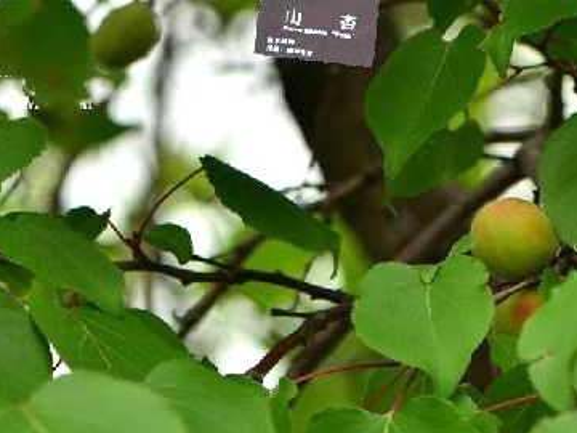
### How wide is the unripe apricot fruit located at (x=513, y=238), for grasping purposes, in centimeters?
Roughly 2.7 centimeters

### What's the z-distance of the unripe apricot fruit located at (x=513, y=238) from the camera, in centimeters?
Roughly 84.6 centimeters

